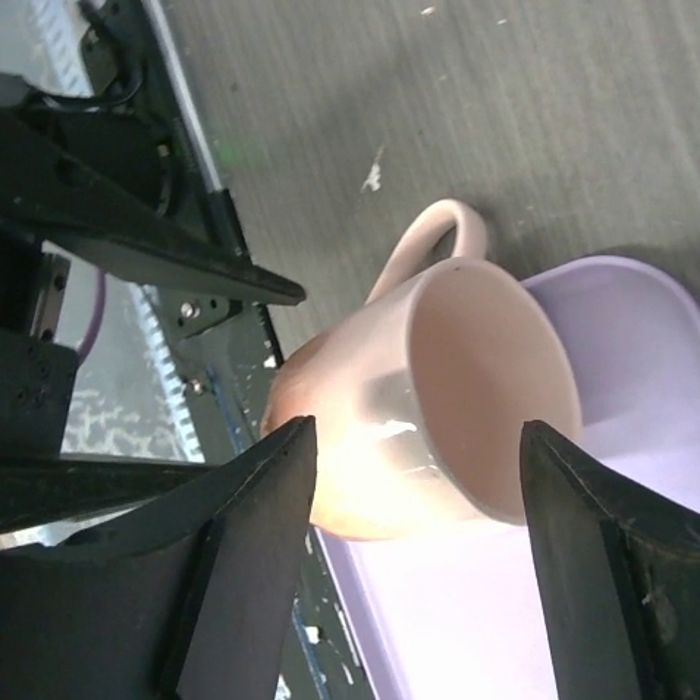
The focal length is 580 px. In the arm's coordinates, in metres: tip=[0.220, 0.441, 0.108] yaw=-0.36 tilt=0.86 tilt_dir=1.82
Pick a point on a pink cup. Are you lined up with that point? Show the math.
Pink cup: pixel (448, 382)
Going straight down, the gripper lands at: (421, 425)
Offset right in the image ≈ -0.019 m, ignoring height (the point only appears right of the landing spot because of the viewpoint)
Offset up in the image ≈ 0.000 m
Image right, in the arm's axes = (cos(yaw), sin(yaw)) = (cos(-0.36), sin(-0.36)) = (0.936, -0.352)
Image up, in the arm's axes = (-sin(yaw), cos(yaw)) = (0.352, 0.936)
Move = offset right × image right + offset up × image up = -0.019 × (0.936, -0.352) + 0.000 × (0.352, 0.936) = (-0.018, 0.007) m
New position = tip + move = (0.220, 0.441) + (-0.018, 0.007) = (0.202, 0.448) m
Distance to move = √((-0.018)² + 0.007²) = 0.019 m
Lined up (within 0.02 m)? 0.019 < 0.02, so yes
